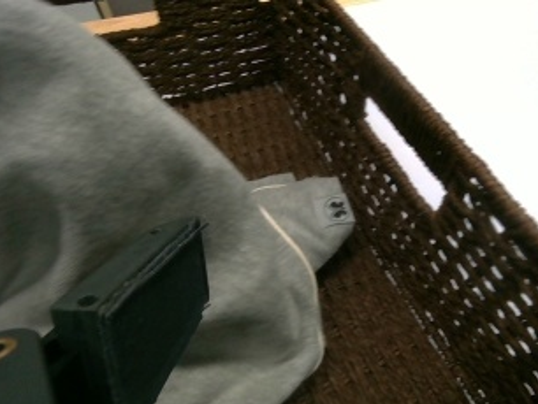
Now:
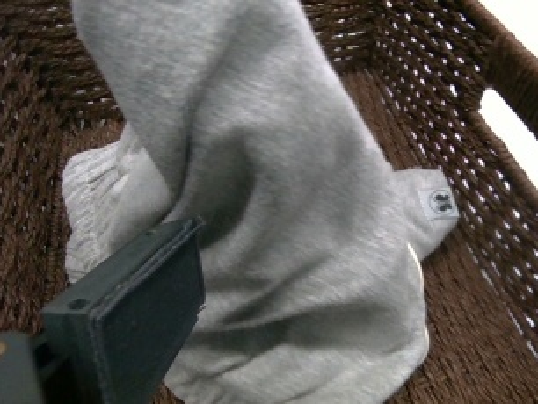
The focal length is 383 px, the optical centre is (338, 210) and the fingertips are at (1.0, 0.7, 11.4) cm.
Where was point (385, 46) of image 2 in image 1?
[287, 59]
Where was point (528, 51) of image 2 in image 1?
[387, 62]
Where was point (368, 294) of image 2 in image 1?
[233, 308]
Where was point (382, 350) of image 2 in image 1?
[273, 361]
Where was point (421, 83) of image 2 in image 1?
[318, 94]
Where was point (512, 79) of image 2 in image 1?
[379, 88]
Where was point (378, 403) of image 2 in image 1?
out of view
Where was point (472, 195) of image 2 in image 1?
[369, 200]
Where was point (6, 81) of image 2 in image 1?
out of view
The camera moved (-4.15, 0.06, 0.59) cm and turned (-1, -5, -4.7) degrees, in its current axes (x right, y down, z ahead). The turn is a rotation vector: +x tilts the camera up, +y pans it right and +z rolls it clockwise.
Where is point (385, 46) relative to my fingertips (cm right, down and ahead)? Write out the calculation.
In image 1: (287, 59)
Lens distortion: small
Without the rotation = (287, 59) rotated by (1, 5, 4.7) degrees = (333, 50)
Disparity in x = 333 - 385 = -52 px
Pixels from centre = 333 - 338 = -5 px
Depth = (focal length * move right - pixels from centre * move ahead) / disparity = (383 * (-4.15) - (-5) * 0.59) / (-52) = (-1589.45 - (-2.95)) / (-52) = -1586.5 / (-52) = 30.5 cm
Right of the camera = (x - centre x) * depth / focal length = (385 - 338) * 30.5 / 383 = 3.7 cm
Down from the camera = (y - centre y) * depth / focal length = (46 - 210) * 30.5 / 383 = -13.1 cm
Offset = (right, down, depth) - fingertips = (3.7, -13.1, 30.5) - (1.0, 0.7, 11.4) = (2.7, -13.8, 19.1) cm
Would the fingertips close on that exact spot? no
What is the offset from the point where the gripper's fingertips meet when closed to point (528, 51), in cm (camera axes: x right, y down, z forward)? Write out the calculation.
In image 1: (387, 62)
Lens distortion: small
Without the rotation = (387, 62) rotated by (1, 5, 4.7) degrees = (434, 58)
Disparity in x = 434 - 528 = -94 px
Pixels from centre = 434 - 338 = 96 px
Depth = (focal length * move right - pixels from centre * move ahead) / disparity = (383 * (-4.15) - 96 * 0.59) / (-94) = (-1589.45 - 56.64) / (-94) = -1646.09 / (-94) = 17.5 cm
Right of the camera = (x - centre x) * depth / focal length = (528 - 338) * 17.5 / 383 = 8.7 cm
Down from the camera = (y - centre y) * depth / focal length = (51 - 210) * 17.5 / 383 = -7.3 cm
Offset = (right, down, depth) - fingertips = (8.7, -7.3, 17.5) - (1.0, 0.7, 11.4) = (7.7, -8.0, 6.1) cm
Would the fingertips close on that exact spot? no
